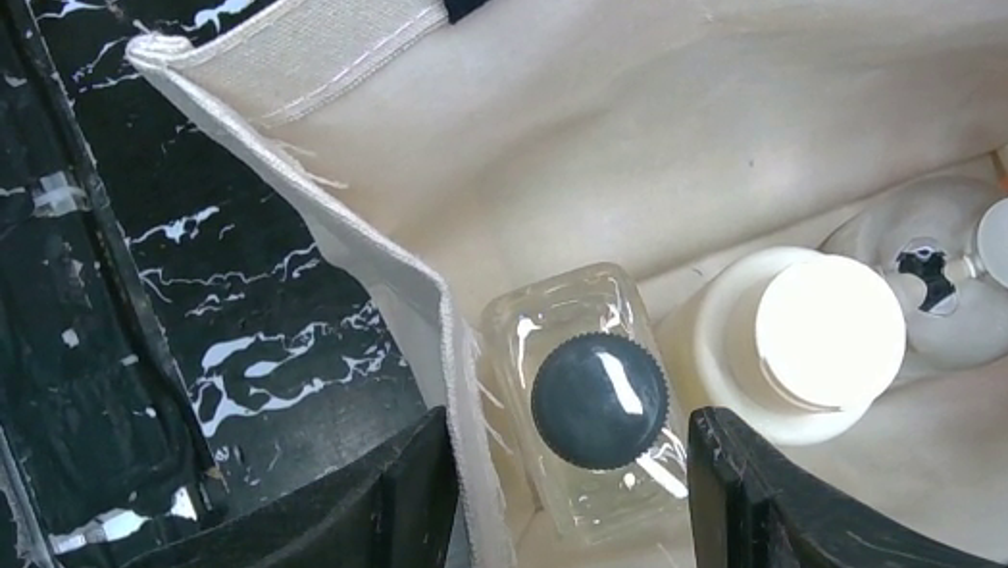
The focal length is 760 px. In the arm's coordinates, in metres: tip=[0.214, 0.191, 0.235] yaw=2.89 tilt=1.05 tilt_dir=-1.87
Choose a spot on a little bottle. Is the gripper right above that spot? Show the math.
Little bottle: pixel (597, 405)
Where the gripper would land: (566, 429)
Gap right in the image: about 0.008 m
Gap up in the image: about 0.006 m
Image right, in the arm's axes = (cos(yaw), sin(yaw)) = (cos(2.89), sin(2.89)) = (-0.969, 0.249)
Image up, in the arm's axes = (-sin(yaw), cos(yaw)) = (-0.249, -0.969)
Move = gap right * image right + gap up * image up = 0.008 * (-0.969, 0.249) + 0.006 * (-0.249, -0.969) = (-0.009, -0.004) m
Target = tip + move = (0.214, 0.191) + (-0.009, -0.004) = (0.205, 0.187) m
Length of the move = sqrt((-0.009)^2 + (-0.004)^2) = 0.010 m
Lined up (within 0.02 m)? 0.010 < 0.02, so yes
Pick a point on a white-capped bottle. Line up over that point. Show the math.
White-capped bottle: pixel (818, 337)
Where the gripper would land: (566, 429)
Gap right in the image: about 0.076 m
Gap up in the image: about 0.029 m
Image right, in the arm's axes = (cos(yaw), sin(yaw)) = (cos(2.89), sin(2.89)) = (-0.969, 0.249)
Image up, in the arm's axes = (-sin(yaw), cos(yaw)) = (-0.249, -0.969)
Move = gap right * image right + gap up * image up = 0.076 * (-0.969, 0.249) + 0.029 * (-0.249, -0.969) = (-0.081, -0.009) m
Target = tip + move = (0.214, 0.191) + (-0.081, -0.009) = (0.133, 0.182) m
Length of the move = sqrt((-0.081)^2 + (-0.009)^2) = 0.081 m
Already lined up (within 0.02 m)? 0.081 >= 0.02, so no
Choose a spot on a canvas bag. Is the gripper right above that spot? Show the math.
Canvas bag: pixel (808, 39)
Where the gripper would land: (566, 429)
Gap right in the image: about 0.083 m
Gap up in the image: about 0.135 m
Image right, in the arm's axes = (cos(yaw), sin(yaw)) = (cos(2.89), sin(2.89)) = (-0.969, 0.249)
Image up, in the arm's axes = (-sin(yaw), cos(yaw)) = (-0.249, -0.969)
Move = gap right * image right + gap up * image up = 0.083 * (-0.969, 0.249) + 0.135 * (-0.249, -0.969) = (-0.114, -0.110) m
Target = tip + move = (0.214, 0.191) + (-0.114, -0.110) = (0.100, 0.081) m
Length of the move = sqrt((-0.114)^2 + (-0.110)^2) = 0.158 m
Lined up (within 0.02 m)? 0.158 >= 0.02, so no
